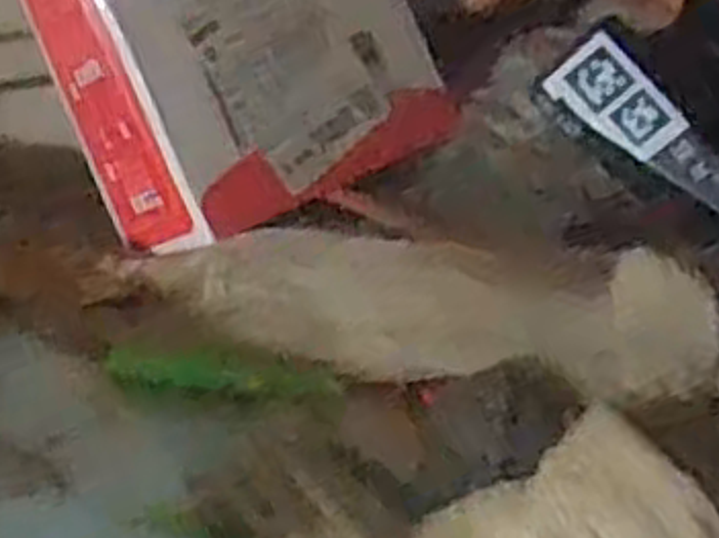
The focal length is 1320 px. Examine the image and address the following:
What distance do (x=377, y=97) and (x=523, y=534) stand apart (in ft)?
0.848

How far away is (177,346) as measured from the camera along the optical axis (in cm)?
52.6

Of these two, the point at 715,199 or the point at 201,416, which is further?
the point at 201,416

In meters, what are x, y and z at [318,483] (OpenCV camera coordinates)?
(-0.014, 0.072, 0.452)

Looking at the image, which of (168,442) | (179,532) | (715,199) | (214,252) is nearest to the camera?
(715,199)

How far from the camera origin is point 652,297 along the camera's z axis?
443 millimetres

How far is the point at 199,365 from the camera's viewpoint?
51.7 cm

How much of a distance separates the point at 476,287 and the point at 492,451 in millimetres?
87

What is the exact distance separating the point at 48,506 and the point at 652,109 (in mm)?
236

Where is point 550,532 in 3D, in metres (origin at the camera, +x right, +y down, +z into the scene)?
(0.055, 0.078, 0.408)

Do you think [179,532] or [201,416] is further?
[201,416]

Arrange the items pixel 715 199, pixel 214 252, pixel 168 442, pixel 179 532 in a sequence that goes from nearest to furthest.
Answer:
pixel 715 199
pixel 179 532
pixel 168 442
pixel 214 252

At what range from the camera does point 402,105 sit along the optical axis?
0.647m

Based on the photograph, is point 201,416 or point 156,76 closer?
point 201,416

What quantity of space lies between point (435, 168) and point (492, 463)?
0.688 feet

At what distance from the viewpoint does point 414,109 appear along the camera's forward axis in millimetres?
644

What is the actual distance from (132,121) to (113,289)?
7.2 centimetres

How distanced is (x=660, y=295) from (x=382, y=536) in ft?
0.390

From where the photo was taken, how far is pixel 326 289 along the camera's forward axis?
535 mm

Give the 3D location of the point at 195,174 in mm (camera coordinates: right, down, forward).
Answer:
(-69, -39, 550)

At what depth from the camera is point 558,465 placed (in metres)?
0.424

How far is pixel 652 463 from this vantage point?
0.401 m

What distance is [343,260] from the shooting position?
544 millimetres
